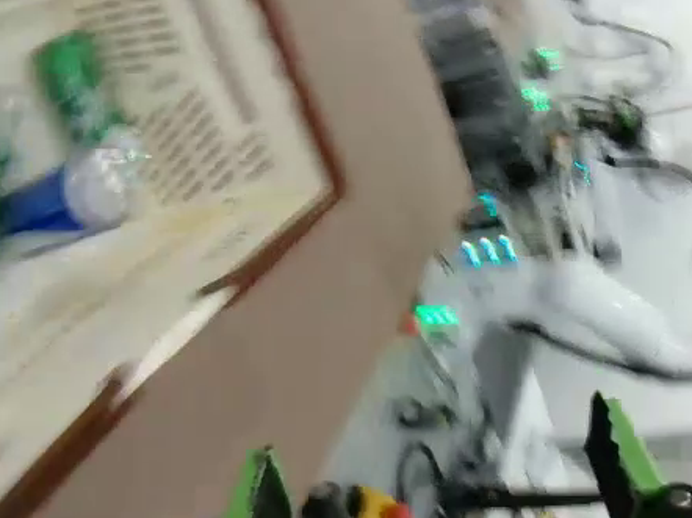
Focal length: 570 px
is the cans at <43, 207> closer than 70 cm to the camera
Yes.
How far does point <326, 398> lie from the point of view of this shot? Answer in a sentence.
Point <326, 398> sits about 68.4 cm away.
How far apart are point <464, 476> and point <22, 374> in real space, point to point? Answer in a sentence.
It comes to 116.7 cm.
